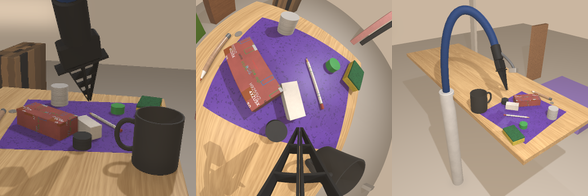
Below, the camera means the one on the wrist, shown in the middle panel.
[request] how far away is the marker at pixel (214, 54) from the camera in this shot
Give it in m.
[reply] 0.146 m.
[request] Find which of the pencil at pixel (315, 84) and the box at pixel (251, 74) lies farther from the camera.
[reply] The pencil.
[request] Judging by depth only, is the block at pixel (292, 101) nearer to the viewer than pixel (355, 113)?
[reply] Yes.
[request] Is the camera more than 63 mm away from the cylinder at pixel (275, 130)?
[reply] Yes.
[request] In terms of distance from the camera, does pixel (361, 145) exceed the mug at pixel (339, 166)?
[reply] Yes.
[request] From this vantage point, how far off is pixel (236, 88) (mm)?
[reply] 165 mm.
